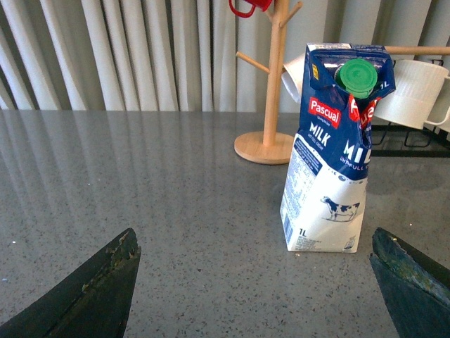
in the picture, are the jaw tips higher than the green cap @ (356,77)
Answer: No.
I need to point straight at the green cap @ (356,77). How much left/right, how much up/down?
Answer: 97 millimeters to the right and 24 millimeters up in the gripper frame.
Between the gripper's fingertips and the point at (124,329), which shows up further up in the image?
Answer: In the image, the gripper's fingertips appear further up.
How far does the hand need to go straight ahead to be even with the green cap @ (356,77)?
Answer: Around 155 millimeters forward.
